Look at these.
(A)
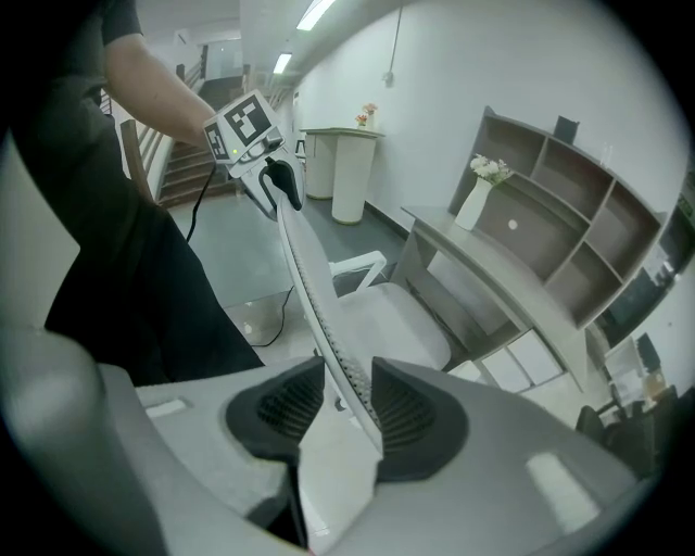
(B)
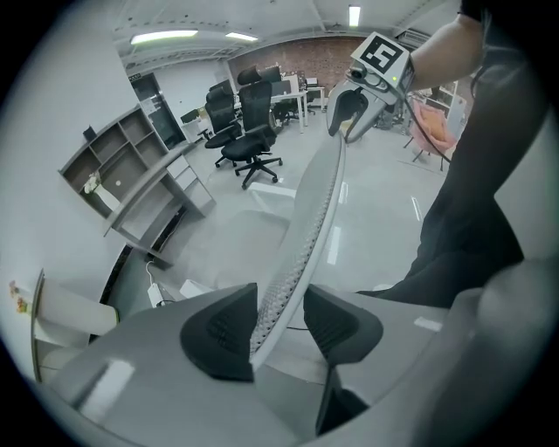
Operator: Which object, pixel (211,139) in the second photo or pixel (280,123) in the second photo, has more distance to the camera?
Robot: Pixel (280,123) in the second photo
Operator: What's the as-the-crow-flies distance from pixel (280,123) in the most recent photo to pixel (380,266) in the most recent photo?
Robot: 3.20 metres
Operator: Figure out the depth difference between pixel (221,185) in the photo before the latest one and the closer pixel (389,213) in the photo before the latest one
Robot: 0.27 metres
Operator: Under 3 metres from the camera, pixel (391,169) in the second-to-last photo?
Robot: Yes
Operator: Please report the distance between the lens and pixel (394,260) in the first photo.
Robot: 1.15 metres
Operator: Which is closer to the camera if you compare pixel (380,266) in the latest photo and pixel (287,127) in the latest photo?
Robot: Pixel (380,266) in the latest photo
